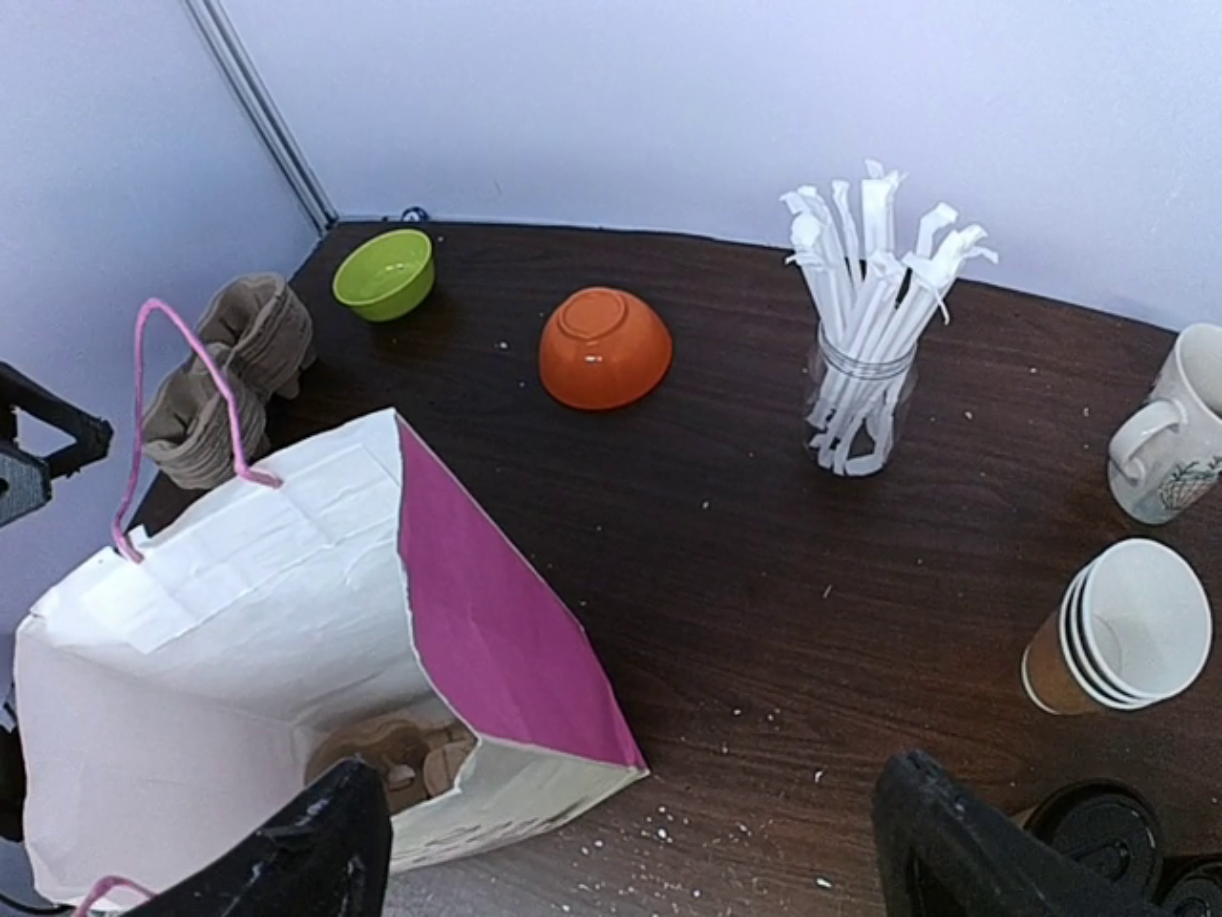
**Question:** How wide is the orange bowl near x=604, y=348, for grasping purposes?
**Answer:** approx. 10.6 centimeters

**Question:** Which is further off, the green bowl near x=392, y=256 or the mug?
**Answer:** the green bowl

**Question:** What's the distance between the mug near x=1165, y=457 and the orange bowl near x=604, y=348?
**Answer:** approx. 42.8 centimeters

